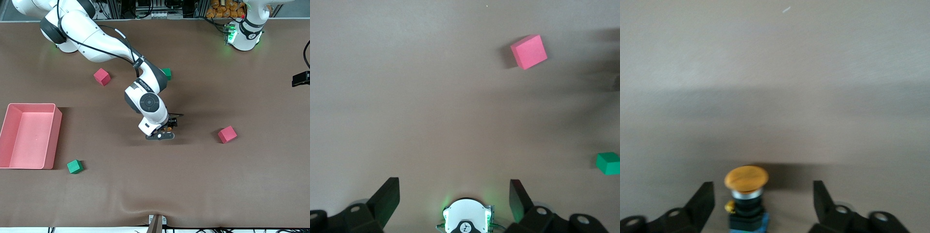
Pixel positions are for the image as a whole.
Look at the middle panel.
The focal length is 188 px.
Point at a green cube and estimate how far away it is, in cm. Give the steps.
Position in the image: (608, 163)
Opposite edges: (607, 152), (607, 174)
Apparent span = 174 - 152 = 22 px
True span ≈ 7.1 cm
Distance = focal length * true span / apparent span = 188 * 7.1 / 22 = 60.7 cm
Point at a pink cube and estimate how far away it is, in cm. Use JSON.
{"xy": [529, 51], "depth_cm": 43.9}
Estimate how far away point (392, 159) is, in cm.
64.6
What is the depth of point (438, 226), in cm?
77.2
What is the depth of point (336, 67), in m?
0.52
